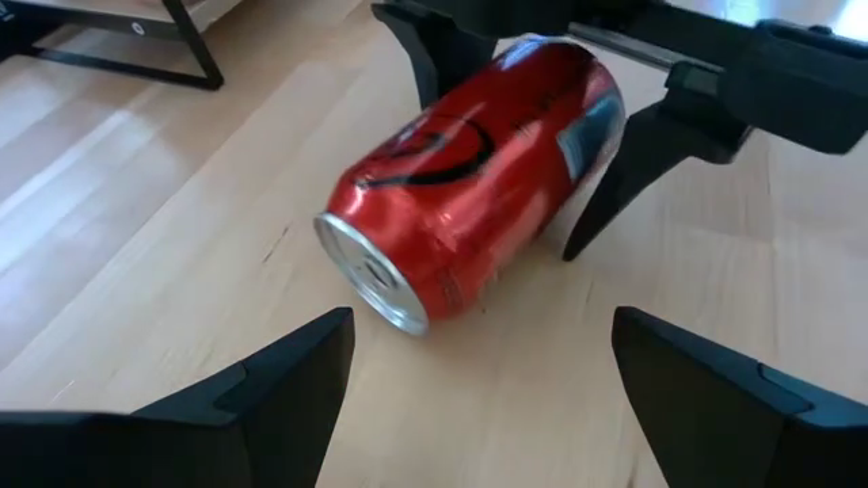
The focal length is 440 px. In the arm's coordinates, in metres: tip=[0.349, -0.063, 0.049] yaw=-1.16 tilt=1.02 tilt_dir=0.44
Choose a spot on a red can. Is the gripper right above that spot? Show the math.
Red can: at (474, 176)
Spot straight below the gripper: (475, 404)
Gap right in the picture ~ 0.001 m
Gap up in the picture ~ 0.047 m
Picture right, in the arm's axes = (cos(yaw), sin(yaw)) = (cos(-1.16), sin(-1.16)) = (0.399, -0.917)
Picture up, in the arm's axes = (-sin(yaw), cos(yaw)) = (0.917, 0.399)
Move = gap right * picture right + gap up * picture up = 0.001 * (0.399, -0.917) + 0.047 * (0.917, 0.399) = (0.043, 0.018) m
Target = tip + move = (0.349, -0.063) + (0.043, 0.018) = (0.392, -0.045) m
Distance to move = sqrt(0.043**2 + 0.018**2) = 0.047 m
Lined up (within 0.02 m)? 0.047 >= 0.02, so no
